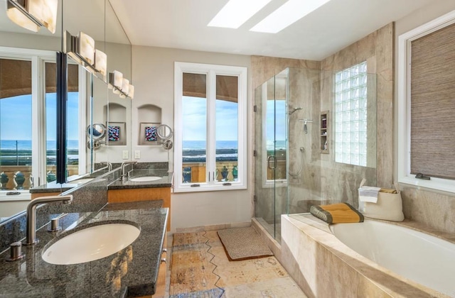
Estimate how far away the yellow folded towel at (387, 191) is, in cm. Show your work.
Edge pixels: (379, 190), (396, 191)
Physical size ≈ 17.4 cm
Apparent size = √((396 - 379)² + (191 - 190)²) = 17 px
Focal length ≈ 210 px
Distance from the camera = focal length · physical size / apparent size = 210 · 17.4 / 17 = 214.9 cm
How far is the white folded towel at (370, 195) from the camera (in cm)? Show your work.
Edge pixels: (358, 189), (380, 189)
Physical size ≈ 22.8 cm
Apparent size = 380 - 358 = 22 px
Distance from the camera = focal length · physical size / apparent size = 210 · 22.8 / 22 = 217.6 cm
